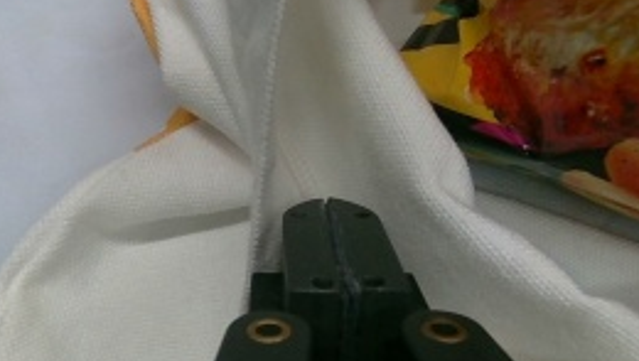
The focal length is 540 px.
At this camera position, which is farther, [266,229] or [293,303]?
[266,229]

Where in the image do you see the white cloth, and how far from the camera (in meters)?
(156,278), 0.108 meters

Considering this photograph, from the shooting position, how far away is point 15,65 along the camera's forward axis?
0.151m

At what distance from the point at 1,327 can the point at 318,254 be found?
7.5 cm

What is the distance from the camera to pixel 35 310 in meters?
0.113

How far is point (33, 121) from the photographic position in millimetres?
142

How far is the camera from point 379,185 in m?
0.104

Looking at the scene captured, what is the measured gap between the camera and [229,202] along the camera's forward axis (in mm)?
117

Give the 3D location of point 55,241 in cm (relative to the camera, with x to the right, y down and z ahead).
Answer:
(-6.1, 1.4, 11.7)

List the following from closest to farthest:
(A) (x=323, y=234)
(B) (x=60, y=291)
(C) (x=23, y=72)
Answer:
(A) (x=323, y=234) → (B) (x=60, y=291) → (C) (x=23, y=72)

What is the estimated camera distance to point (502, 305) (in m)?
0.097

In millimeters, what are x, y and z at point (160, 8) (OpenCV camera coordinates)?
(-33, -36, 111)

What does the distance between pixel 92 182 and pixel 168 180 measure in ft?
0.053

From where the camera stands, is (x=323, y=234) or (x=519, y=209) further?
(x=519, y=209)

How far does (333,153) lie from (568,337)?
54 mm

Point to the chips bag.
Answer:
[637,82]

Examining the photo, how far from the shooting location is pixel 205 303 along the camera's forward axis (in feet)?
0.345

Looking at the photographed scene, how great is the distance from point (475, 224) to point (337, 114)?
0.106 ft

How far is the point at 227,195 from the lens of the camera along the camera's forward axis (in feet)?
0.383
